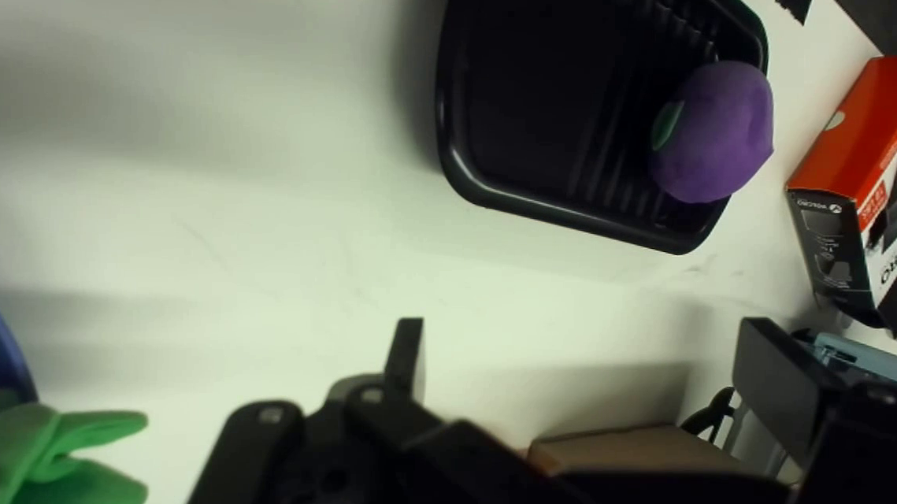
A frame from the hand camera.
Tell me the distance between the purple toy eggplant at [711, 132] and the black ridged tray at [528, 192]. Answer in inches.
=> Straight line: 5 in.
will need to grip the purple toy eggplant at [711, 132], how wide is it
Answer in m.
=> Close to 0.07 m.
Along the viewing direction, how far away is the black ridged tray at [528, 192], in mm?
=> It's roughly 281 mm from the lens.
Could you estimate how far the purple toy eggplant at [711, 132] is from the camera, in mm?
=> Its depth is about 322 mm.
